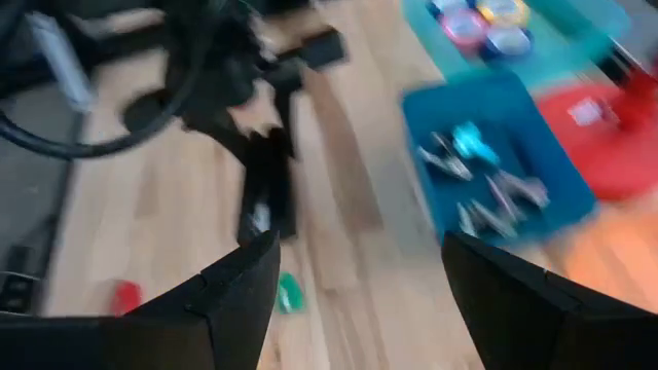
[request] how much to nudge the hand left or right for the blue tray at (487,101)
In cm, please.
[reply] right 16.9 cm
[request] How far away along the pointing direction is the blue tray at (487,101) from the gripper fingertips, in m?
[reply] 0.307 m
